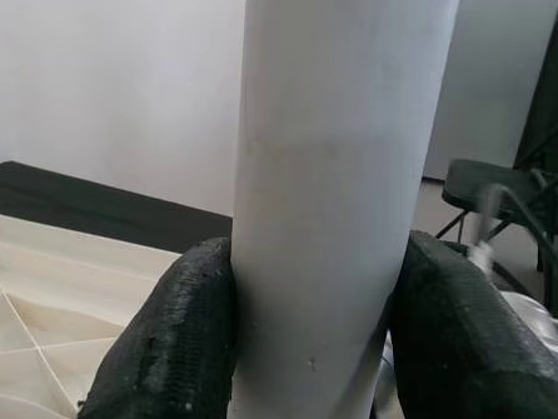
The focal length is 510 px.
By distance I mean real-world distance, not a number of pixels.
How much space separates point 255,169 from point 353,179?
1.4cm

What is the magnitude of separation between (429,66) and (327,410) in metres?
0.06

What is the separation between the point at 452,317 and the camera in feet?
0.23

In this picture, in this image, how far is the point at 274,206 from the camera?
7.4cm

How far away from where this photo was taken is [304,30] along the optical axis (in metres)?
0.07

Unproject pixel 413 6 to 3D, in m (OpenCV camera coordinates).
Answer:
(0.017, -0.026, 0.065)

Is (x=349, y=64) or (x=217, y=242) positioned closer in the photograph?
(x=349, y=64)

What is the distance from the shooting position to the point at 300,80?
0.07 m

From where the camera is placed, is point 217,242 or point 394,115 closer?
point 394,115

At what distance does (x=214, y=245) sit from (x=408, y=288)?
1.33 inches

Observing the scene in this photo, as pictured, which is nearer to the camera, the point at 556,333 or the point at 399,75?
the point at 399,75

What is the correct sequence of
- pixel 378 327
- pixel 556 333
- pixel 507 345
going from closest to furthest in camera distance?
pixel 507 345 < pixel 378 327 < pixel 556 333

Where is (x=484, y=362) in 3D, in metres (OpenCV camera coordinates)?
(0.025, 0.018, 0.062)

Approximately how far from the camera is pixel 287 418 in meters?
0.09

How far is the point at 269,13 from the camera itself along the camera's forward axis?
0.07 metres

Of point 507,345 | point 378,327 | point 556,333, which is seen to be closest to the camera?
point 507,345

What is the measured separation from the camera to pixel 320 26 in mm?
65

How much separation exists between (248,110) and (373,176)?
21 millimetres

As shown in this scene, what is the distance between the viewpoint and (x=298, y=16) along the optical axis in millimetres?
65

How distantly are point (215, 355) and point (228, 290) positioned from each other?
15 millimetres

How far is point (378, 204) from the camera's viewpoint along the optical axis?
0.07 metres

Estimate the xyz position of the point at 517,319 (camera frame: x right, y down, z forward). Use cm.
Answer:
(3.2, 1.5, 6.8)

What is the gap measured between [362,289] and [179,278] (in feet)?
0.09
